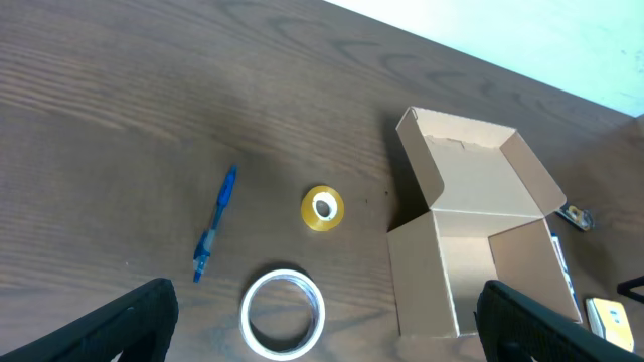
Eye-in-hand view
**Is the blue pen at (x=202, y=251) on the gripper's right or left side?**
left

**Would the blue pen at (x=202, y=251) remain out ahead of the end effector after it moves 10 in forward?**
no

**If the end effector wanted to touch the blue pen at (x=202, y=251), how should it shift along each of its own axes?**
left 5.2 in, down 6.0 in, forward 8.4 in

